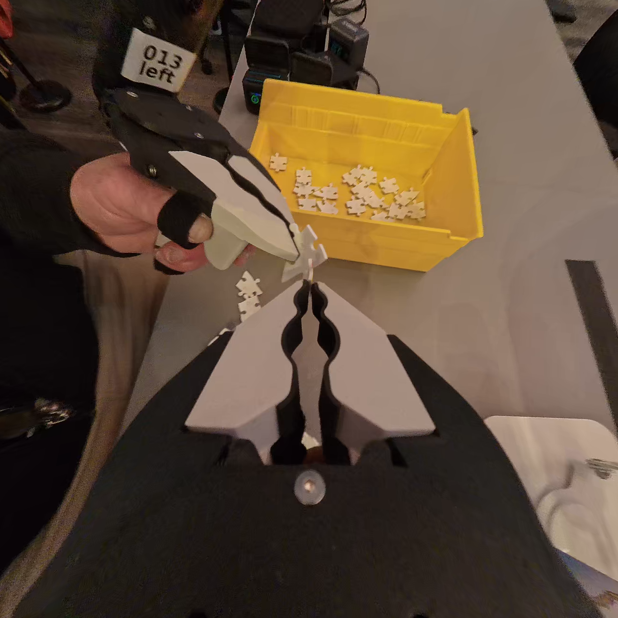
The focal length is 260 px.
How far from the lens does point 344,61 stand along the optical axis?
53.3cm

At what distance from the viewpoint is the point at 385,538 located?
43 millimetres

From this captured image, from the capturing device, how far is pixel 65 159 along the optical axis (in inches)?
7.33

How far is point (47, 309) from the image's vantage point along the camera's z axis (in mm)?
264

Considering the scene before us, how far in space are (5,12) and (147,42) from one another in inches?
106.05

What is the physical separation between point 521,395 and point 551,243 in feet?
0.85

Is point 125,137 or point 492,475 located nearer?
point 492,475

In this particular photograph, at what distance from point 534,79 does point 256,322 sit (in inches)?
33.94

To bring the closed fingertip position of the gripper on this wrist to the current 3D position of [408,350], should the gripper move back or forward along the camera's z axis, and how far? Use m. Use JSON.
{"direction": "back", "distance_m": 0.065}

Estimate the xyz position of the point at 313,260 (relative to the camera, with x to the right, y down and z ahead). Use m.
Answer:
(0.003, -0.029, 0.157)

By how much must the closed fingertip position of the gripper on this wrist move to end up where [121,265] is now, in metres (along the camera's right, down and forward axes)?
(-0.259, -0.045, 0.205)

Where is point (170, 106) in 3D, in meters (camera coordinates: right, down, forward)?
(-0.093, -0.136, 0.174)

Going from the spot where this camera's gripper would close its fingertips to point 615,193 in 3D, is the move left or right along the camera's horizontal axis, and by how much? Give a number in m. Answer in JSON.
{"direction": "right", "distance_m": 0.544}

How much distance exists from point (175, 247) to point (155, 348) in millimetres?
172

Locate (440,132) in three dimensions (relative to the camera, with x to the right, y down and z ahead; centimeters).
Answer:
(19.2, -25.7, 37.8)

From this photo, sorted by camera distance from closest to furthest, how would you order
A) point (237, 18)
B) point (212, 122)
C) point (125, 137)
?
point (125, 137)
point (212, 122)
point (237, 18)

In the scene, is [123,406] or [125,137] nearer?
[125,137]

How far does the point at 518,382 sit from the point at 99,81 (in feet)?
1.61

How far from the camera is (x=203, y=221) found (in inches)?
6.32

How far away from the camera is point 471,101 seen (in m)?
0.53

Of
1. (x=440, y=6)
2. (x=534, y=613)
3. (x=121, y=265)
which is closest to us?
(x=534, y=613)

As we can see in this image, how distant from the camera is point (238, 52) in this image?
1.56m

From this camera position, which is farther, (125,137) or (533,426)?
(533,426)

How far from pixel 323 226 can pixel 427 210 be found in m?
0.21

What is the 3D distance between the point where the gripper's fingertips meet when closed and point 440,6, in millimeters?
964

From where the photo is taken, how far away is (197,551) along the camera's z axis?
4.2 centimetres

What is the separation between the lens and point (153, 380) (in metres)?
0.30
